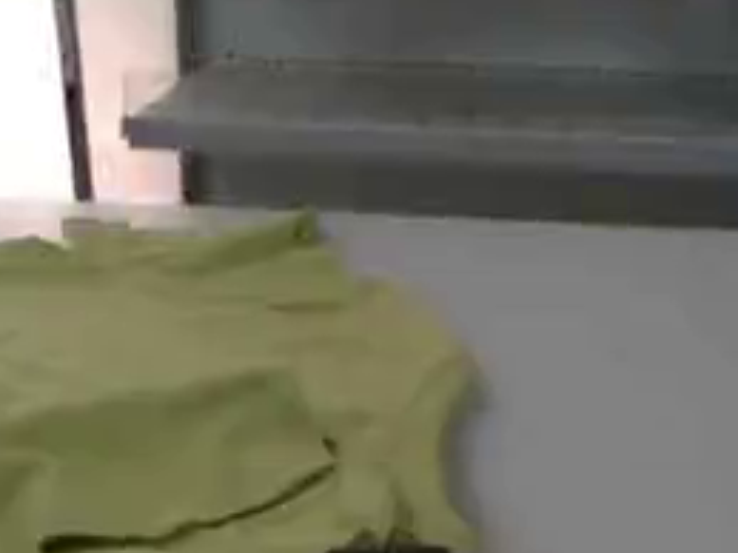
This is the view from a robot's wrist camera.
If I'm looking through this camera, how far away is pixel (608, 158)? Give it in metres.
1.116
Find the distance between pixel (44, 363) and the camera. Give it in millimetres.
404
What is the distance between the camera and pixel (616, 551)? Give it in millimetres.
293
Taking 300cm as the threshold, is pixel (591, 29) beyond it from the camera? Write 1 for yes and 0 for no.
0
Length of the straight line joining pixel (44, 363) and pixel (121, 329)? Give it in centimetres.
4.6
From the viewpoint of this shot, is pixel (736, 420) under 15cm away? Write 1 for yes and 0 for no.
0
